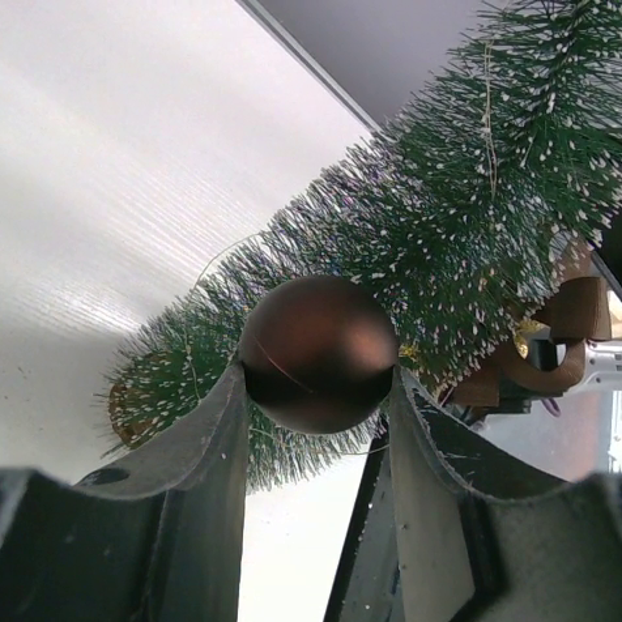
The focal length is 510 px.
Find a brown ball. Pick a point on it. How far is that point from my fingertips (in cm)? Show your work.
Where the fingertips would meet: at (324, 378), depth ≈ 14.9 cm
Brown ball: at (319, 345), depth ≈ 13.8 cm
Ahead = object depth - fingertip depth = 13.8 - 14.9 = -1.1 cm
Right of the fingertips ≈ -0.1 cm
Down from the fingertips ≈ -1.0 cm
Distance = √(ahead² + right² + down²) = √((-1.1)² + (-0.1)² + (-1.0)²) = 1.5 cm
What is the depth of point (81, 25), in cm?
40.7
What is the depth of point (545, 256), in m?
0.17
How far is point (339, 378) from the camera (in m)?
0.14
